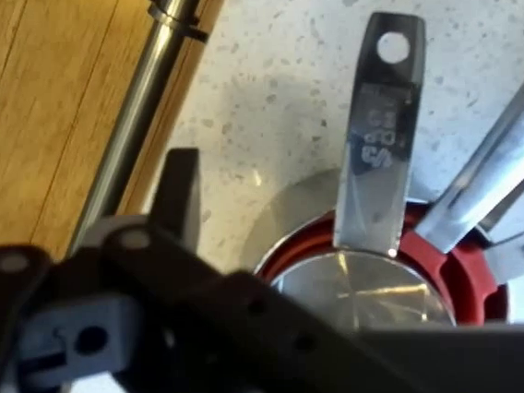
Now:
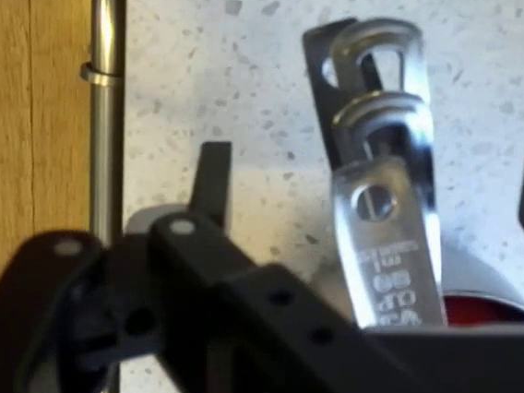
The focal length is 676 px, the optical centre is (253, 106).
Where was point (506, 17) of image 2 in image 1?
[522, 68]
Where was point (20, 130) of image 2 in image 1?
out of view
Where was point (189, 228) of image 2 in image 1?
on the gripper
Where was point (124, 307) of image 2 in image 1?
on the gripper
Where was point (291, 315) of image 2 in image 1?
on the gripper
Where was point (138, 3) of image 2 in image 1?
out of view
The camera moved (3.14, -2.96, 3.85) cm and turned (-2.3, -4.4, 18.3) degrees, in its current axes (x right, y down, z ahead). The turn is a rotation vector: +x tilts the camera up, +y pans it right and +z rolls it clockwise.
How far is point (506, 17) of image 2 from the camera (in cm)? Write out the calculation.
In image 1: (522, 68)
Lens distortion: small
Without the rotation = (522, 68) rotated by (2.3, 4.4, -18.3) degrees = (554, -55)
Disparity in y = -55 - 17 = -72 px
Pixels from centre = -55 - 106 = -161 px
Depth = (focal length * move down - pixels from centre * move ahead) / disparity = (676 * (-2.96) - (-161) * 3.85) / (-72) = (-2000.96 - (-619.85)) / (-72) = -1381.11 / (-72) = 19.2 cm
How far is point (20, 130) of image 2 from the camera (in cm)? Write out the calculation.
In image 1: out of view, so can't triangulate
Estimated depth ≈ 116.0 cm
